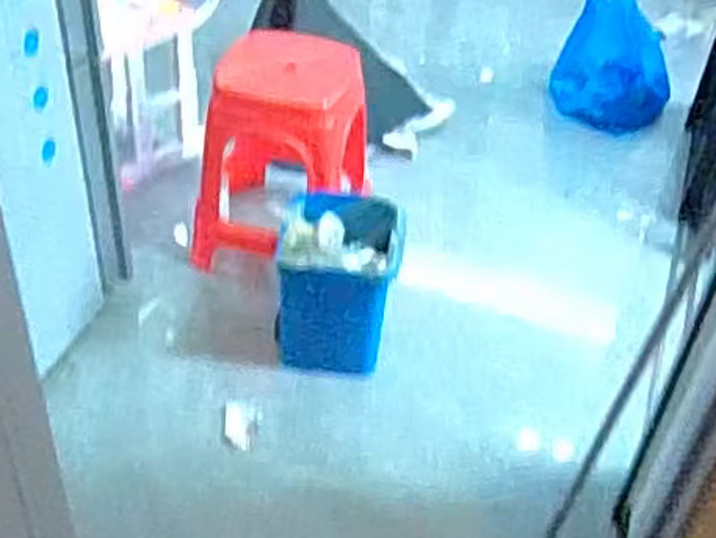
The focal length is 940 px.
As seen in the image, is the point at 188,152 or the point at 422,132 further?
the point at 422,132

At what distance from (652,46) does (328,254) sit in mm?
1464

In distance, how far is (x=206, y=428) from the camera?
1.766 m

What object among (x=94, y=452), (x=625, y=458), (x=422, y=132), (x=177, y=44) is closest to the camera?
(x=625, y=458)

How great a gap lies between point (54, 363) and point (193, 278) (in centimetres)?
48.0

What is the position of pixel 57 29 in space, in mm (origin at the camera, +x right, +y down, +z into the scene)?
(-493, -393, 1536)

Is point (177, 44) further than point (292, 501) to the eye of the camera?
Yes

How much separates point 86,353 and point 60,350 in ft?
0.297

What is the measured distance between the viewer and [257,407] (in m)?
1.803

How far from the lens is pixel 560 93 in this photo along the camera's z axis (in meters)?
2.773

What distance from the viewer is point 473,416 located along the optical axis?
1.809 metres

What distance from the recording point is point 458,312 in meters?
1.902

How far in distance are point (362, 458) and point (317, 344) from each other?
24.5 cm

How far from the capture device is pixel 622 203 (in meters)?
2.779

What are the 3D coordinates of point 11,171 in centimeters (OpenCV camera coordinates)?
(-57.6, -16.2, 155.8)

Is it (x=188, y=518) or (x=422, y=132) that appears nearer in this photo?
(x=188, y=518)

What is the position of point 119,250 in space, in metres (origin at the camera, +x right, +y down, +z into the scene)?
(-0.484, -0.038, 1.901)

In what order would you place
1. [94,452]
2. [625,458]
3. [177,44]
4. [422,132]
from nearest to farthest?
1. [625,458]
2. [94,452]
3. [177,44]
4. [422,132]

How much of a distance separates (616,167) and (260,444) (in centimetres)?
155.2

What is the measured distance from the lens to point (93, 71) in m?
1.642

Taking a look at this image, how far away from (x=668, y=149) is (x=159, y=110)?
1477 mm

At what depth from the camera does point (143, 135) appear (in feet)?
7.483

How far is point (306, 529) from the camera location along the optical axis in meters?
1.607
